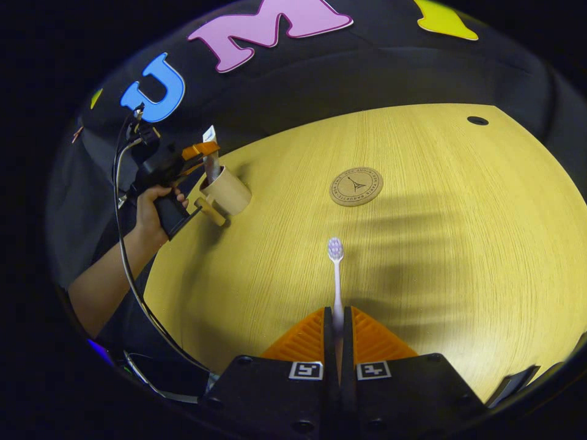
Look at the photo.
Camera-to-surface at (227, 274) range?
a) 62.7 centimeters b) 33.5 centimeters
b)
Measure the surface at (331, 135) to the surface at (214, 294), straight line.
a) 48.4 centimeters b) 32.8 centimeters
a)
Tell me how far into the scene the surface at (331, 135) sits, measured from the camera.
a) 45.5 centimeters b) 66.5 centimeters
a)
